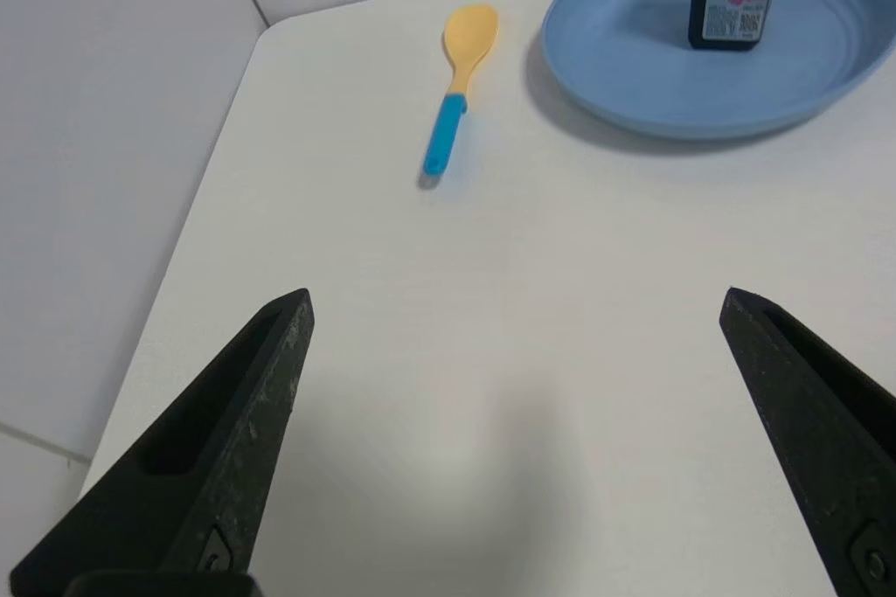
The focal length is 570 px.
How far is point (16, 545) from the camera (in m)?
0.263
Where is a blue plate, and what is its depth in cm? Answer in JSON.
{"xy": [679, 93], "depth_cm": 32.7}
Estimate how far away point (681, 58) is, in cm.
34.3
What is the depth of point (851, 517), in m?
0.082
